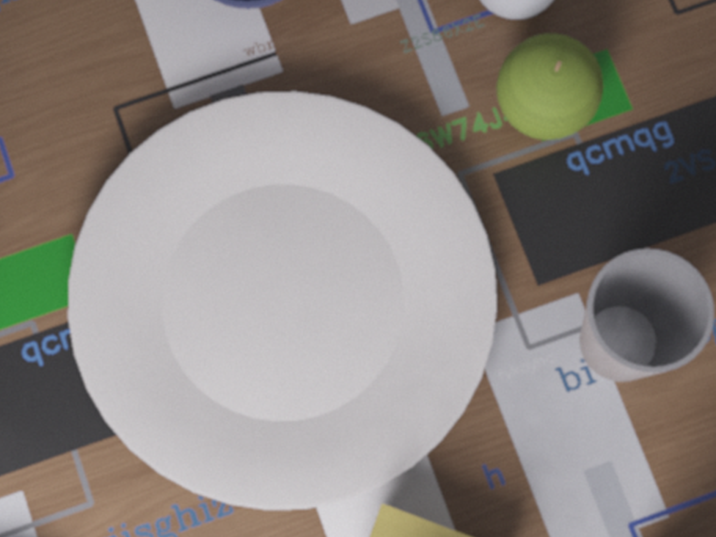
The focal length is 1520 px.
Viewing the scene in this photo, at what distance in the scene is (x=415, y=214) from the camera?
958 millimetres

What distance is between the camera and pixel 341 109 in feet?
3.162

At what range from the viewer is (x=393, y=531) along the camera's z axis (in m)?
0.876

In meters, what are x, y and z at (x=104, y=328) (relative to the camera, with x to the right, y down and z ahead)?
(-0.156, 0.037, 0.932)

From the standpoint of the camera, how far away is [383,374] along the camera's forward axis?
0.940 m

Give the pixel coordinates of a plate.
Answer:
[281, 300]

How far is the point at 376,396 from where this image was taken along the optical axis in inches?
36.79

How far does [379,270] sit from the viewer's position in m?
0.956

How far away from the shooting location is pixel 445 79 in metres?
0.991

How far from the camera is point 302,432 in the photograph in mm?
928
